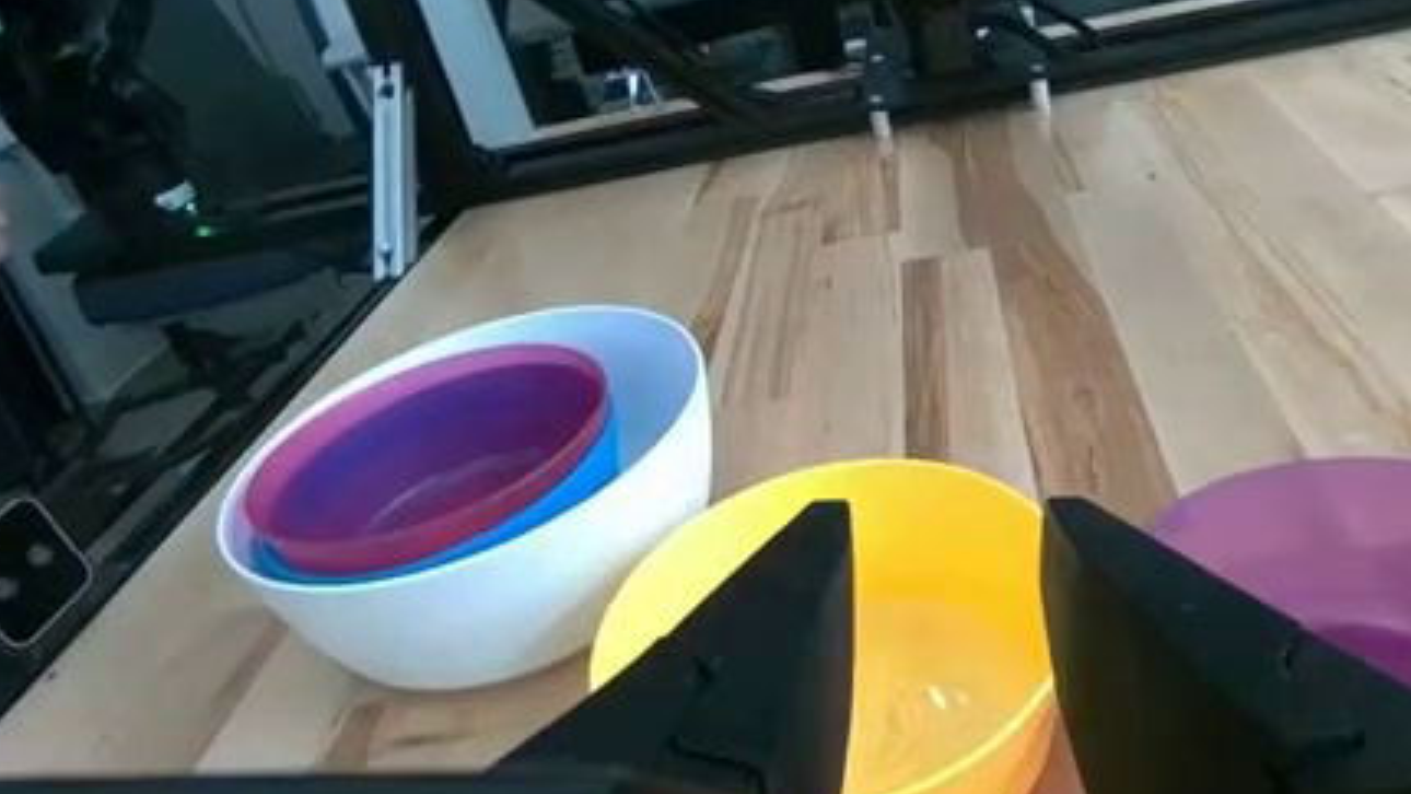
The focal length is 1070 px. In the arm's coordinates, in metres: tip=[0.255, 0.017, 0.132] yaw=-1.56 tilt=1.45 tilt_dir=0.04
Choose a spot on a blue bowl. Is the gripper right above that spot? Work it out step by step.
Blue bowl: pixel (273, 569)
Spot straight below the gripper: below the image
Gap right in the image ≈ -0.200 m
Gap up in the image ≈ 0.150 m
Image right, in the arm's axes = (cos(yaw), sin(yaw)) = (cos(-1.56), sin(-1.56)) = (0.011, -1.000)
Image up, in the arm's axes = (-sin(yaw), cos(yaw)) = (1.000, 0.011)
Move = gap right × image right + gap up × image up = -0.200 × (0.011, -1.000) + 0.150 × (1.000, 0.011) = (0.148, 0.202) m
Target = tip + move = (0.255, 0.017) + (0.148, 0.202) = (0.403, 0.219) m
Length of the move = √(0.148² + 0.202²) = 0.250 m
Lined up (within 0.02 m)? 0.250 ≥ 0.02, so no
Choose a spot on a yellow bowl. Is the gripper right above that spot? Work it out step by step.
Yellow bowl: pixel (953, 654)
Spot straight below the gripper: below the image
Gap right in the image ≈ -0.015 m
Gap up in the image ≈ 0.130 m
Image right, in the arm's axes = (cos(yaw), sin(yaw)) = (cos(-1.56), sin(-1.56)) = (0.011, -1.000)
Image up, in the arm's axes = (-sin(yaw), cos(yaw)) = (1.000, 0.011)
Move = gap right × image right + gap up × image up = -0.015 × (0.011, -1.000) + 0.130 × (1.000, 0.011) = (0.130, 0.016) m
Target = tip + move = (0.255, 0.017) + (0.130, 0.016) = (0.385, 0.033) m
Length of the move = √(0.130² + 0.016²) = 0.131 m
Lined up (within 0.02 m)? 0.131 ≥ 0.02, so no
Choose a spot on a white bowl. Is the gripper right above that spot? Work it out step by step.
White bowl: pixel (470, 621)
Spot straight below the gripper: below the image
Gap right in the image ≈ -0.146 m
Gap up in the image ≈ 0.140 m
Image right, in the arm's axes = (cos(yaw), sin(yaw)) = (cos(-1.56), sin(-1.56)) = (0.011, -1.000)
Image up, in the arm's axes = (-sin(yaw), cos(yaw)) = (1.000, 0.011)
Move = gap right × image right + gap up × image up = -0.146 × (0.011, -1.000) + 0.140 × (1.000, 0.011) = (0.138, 0.148) m
Target = tip + move = (0.255, 0.017) + (0.138, 0.148) = (0.393, 0.165) m
Length of the move = √(0.138² + 0.148²) = 0.202 m
Lined up (within 0.02 m)? 0.202 ≥ 0.02, so no
